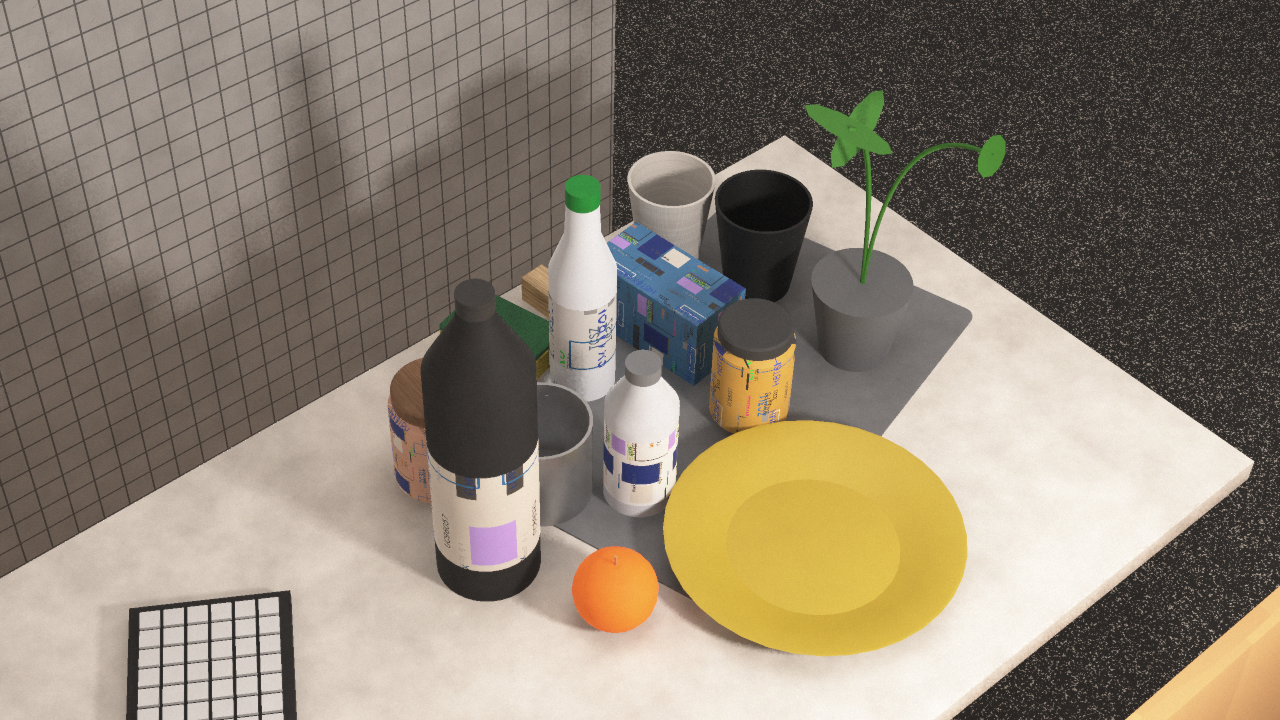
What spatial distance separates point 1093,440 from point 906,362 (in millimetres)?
185

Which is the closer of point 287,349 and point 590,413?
point 590,413

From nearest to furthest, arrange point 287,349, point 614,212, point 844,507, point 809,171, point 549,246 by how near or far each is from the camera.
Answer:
point 844,507 → point 809,171 → point 287,349 → point 549,246 → point 614,212

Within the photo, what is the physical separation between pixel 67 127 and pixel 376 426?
1.294ft

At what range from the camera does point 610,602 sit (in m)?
1.551

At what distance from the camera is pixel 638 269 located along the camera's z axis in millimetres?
1784

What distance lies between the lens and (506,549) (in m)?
1.572

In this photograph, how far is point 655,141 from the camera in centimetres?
332.2

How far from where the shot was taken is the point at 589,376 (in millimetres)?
1751

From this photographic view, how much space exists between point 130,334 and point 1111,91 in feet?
6.718

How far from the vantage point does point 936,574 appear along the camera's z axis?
1.623 m

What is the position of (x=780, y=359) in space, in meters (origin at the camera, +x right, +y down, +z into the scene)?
(0.121, 0.000, 1.684)

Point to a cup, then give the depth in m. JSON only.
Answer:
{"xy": [762, 211], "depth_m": 1.874}

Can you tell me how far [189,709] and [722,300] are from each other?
58.8 centimetres

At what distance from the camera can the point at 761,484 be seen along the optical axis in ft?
5.580

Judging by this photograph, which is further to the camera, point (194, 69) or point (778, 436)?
point (194, 69)

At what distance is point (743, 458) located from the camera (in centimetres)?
171.0

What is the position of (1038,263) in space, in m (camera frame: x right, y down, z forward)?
(0.640, -0.155, 3.125)
